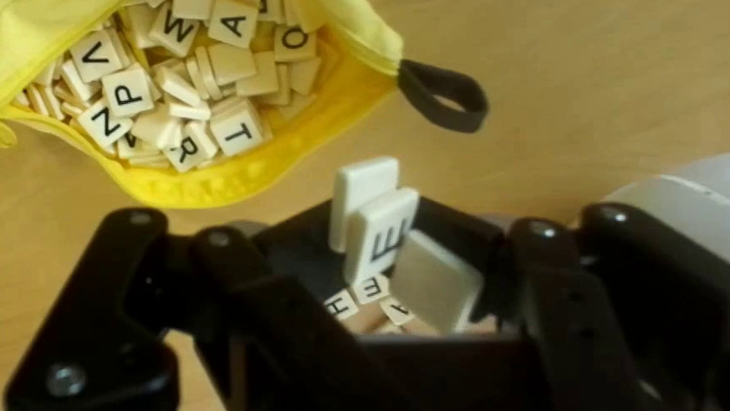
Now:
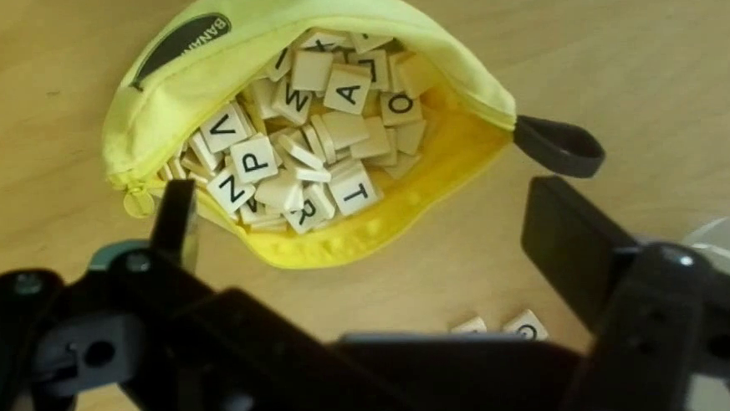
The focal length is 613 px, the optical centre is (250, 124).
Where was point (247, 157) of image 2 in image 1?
[120, 90]
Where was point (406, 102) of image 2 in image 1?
[301, 37]
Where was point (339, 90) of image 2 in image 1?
[224, 21]
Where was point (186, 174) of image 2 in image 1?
[59, 104]
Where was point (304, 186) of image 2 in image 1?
[183, 123]
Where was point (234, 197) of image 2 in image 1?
[108, 131]
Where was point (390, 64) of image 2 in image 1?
out of view
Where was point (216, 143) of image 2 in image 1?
[88, 72]
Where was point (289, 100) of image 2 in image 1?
[169, 29]
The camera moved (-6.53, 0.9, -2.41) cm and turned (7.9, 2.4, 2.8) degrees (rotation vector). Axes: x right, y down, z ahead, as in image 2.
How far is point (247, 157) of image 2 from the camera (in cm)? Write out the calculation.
Match in image 1: (120, 90)
Lens distortion: small
Corrected for the turn = (120, 90) rotated by (-7.9, -2.4, -2.8) degrees = (93, 182)
Parallax in x = 93 - 247 = -154 px
Pixels from centre = 93 - 250 = -157 px
Depth = (focal length × move right - pixels from centre × move ahead) / parallax = (613 × (-6.53) - (-157) × (-2.41)) / (-154) = (-4002.89 - 378.37) / (-154) = -4381.26 / (-154) = 28.4 cm
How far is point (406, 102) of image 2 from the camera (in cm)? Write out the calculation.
Match in image 1: (301, 37)
Lens distortion: small
Corrected for the turn = (301, 37) rotated by (-7.9, -2.4, -2.8) degrees = (273, 120)
Parallax in x = 273 - 406 = -133 px
Pixels from centre = 273 - 250 = 23 px
Depth = (focal length × move right - pixels from centre × move ahead) / parallax = (613 × (-6.53) - 23 × (-2.41)) / (-133) = (-4002.89 - (-55.43)) / (-133) = -3947.46 / (-133) = 29.7 cm
